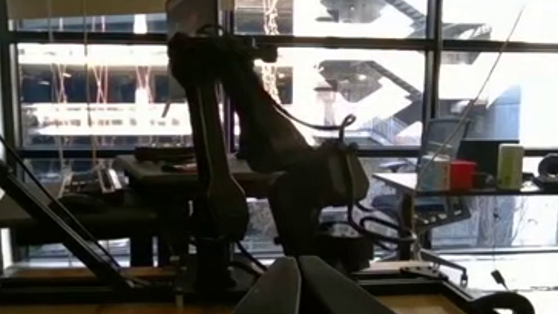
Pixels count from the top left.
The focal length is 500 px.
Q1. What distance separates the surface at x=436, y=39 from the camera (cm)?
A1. About 360.9 cm

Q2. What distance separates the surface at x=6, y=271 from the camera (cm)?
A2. About 79.1 cm

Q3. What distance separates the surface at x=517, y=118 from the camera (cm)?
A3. About 366.9 cm

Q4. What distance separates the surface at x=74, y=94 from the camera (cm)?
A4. About 338.7 cm

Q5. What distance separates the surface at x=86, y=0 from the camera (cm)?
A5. About 334.2 cm

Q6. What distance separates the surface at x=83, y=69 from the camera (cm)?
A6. About 337.6 cm

